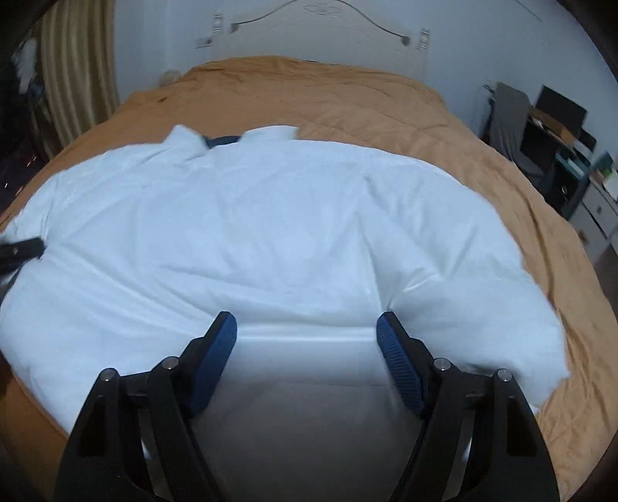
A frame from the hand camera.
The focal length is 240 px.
The point at x=350, y=67 and the white shirt @ x=270, y=216 are 147.9 cm apart.
The estimated depth of the bed @ x=347, y=100 from the camera is 67.1 cm.
Measured point to point, the bed @ x=347, y=100 and the point at x=170, y=160 are 69.7 cm apart.
The camera sees the white shirt @ x=270, y=216 at a depth of 15.8 cm.
The point at x=170, y=160 lies at roughly 19.6 cm from the camera.
The point at x=322, y=396 lies at roughly 9.7 cm from the camera.
Of the point at x=350, y=67 and the point at x=427, y=135, the one nearer the lens is the point at x=427, y=135.
The point at x=464, y=94 appears at a camera distance of 118.0 cm.
